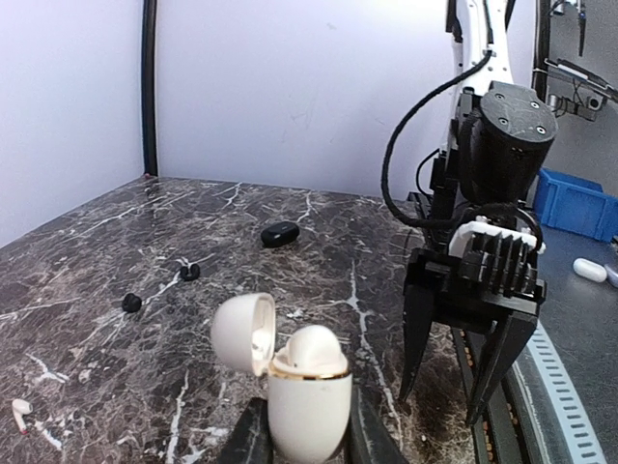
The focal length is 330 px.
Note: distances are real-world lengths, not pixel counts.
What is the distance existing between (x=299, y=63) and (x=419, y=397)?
73.1 centimetres

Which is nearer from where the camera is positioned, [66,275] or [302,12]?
[66,275]

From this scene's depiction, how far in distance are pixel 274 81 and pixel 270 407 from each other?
0.797 metres

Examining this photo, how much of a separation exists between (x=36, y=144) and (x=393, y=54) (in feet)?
2.609

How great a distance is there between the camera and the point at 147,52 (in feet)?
2.481

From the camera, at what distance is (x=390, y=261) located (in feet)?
1.512

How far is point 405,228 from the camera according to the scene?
574 millimetres

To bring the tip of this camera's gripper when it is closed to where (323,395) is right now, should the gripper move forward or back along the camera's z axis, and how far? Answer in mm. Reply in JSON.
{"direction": "back", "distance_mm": 22}

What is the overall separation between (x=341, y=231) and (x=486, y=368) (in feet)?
1.244

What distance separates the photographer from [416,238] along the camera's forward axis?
1.768 feet

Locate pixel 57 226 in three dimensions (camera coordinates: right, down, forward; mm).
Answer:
(-459, -13, 508)

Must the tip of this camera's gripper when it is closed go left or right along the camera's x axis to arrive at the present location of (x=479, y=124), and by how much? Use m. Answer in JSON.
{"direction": "right", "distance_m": 0.114}

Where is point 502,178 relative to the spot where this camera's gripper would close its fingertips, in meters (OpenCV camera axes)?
(0.132, -0.091, 0.099)

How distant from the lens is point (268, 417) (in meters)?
0.075

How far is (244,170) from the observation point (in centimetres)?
86.0

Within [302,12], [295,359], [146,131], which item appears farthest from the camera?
[146,131]

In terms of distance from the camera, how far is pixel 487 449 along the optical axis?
19.1 cm

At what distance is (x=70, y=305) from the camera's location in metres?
0.318

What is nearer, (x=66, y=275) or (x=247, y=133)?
(x=66, y=275)

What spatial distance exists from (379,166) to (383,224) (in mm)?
245

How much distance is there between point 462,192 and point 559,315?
0.264 metres

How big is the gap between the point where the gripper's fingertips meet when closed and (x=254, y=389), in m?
0.179

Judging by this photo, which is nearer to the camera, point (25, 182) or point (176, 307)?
point (176, 307)

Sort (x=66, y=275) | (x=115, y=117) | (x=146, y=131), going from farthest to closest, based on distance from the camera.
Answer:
(x=146, y=131) → (x=115, y=117) → (x=66, y=275)

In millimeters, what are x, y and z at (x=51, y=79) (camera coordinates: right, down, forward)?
(-512, -315, 494)

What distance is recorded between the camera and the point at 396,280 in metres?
0.415

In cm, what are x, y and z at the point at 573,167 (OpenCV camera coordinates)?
(87.0, -21.0, 79.7)
